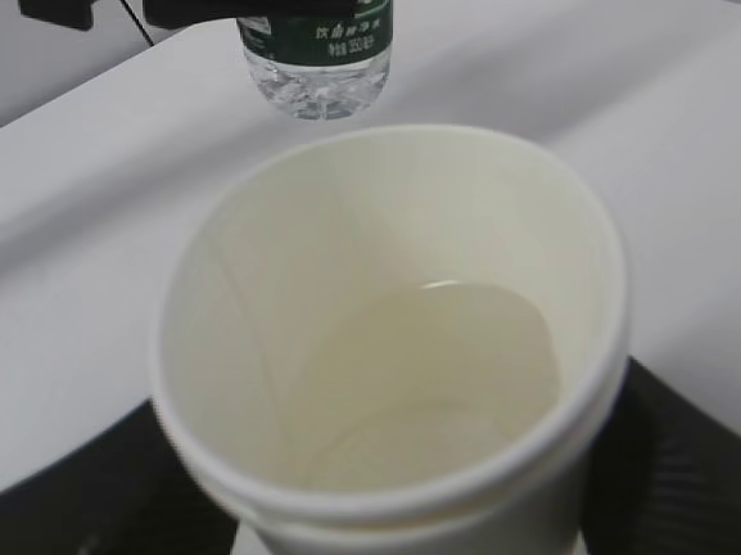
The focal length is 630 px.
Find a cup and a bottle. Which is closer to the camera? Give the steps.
Cup: at (361, 217), depth ≈ 12.3 cm
Bottle: at (321, 67), depth ≈ 25.9 cm
Comparison: 12.3 < 25.9
Closer to the camera: cup
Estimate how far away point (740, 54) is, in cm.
33.1
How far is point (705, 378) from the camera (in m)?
0.212
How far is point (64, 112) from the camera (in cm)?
62.3
